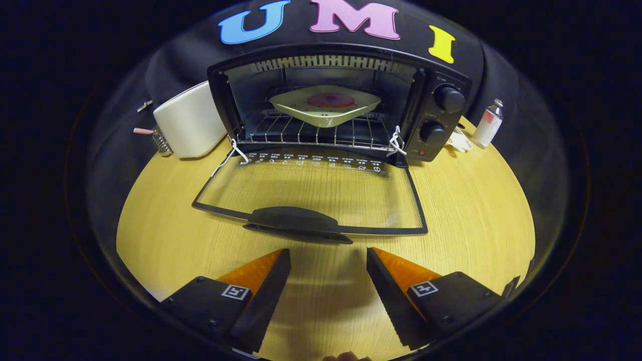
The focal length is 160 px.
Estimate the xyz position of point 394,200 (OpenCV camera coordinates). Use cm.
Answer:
(9.0, 2.1, 20.3)

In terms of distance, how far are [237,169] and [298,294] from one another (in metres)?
0.223

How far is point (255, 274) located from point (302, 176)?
0.163m

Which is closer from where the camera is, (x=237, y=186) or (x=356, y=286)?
(x=356, y=286)

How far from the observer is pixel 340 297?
12.7 centimetres

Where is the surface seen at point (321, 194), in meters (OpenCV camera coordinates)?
(-0.005, 0.011, 0.210)

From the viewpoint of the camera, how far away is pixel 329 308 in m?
0.118

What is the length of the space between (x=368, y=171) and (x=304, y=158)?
10.2 cm

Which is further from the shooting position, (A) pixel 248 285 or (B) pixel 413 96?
(B) pixel 413 96

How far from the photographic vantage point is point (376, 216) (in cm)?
18.7

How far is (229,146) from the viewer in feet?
0.948

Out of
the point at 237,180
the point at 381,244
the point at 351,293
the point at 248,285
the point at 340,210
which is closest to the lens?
the point at 248,285

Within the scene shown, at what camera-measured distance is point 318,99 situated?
222 mm

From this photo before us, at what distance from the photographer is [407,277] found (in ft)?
0.272

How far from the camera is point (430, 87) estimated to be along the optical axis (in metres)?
0.119

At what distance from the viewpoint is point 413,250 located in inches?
6.16

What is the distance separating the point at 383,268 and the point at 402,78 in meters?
0.238

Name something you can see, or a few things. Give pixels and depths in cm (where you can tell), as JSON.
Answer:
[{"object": "door handle", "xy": [294, 223]}, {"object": "wire rack", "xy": [301, 133]}, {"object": "black toaster oven", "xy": [436, 108], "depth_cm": 13.9}, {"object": "round wooden table", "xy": [476, 220]}, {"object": "white appliance", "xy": [189, 120]}, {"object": "cream square plate", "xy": [325, 108], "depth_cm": 19.8}]
